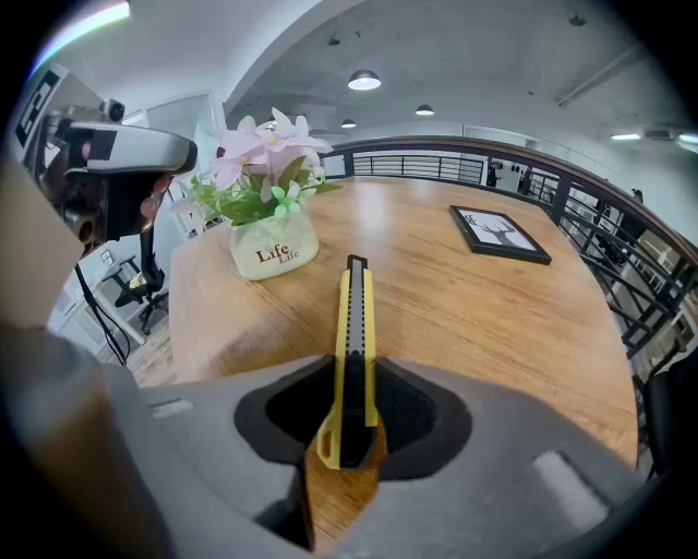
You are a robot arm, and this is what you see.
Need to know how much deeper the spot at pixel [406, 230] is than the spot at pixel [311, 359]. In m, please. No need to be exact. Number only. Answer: 0.19
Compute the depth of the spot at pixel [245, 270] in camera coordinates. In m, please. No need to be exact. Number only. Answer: 0.20
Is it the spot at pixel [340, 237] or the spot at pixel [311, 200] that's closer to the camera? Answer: spot at pixel [340, 237]
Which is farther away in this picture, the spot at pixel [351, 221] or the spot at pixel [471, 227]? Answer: spot at pixel [351, 221]
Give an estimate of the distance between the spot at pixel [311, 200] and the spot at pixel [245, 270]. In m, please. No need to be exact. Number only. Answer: 0.43
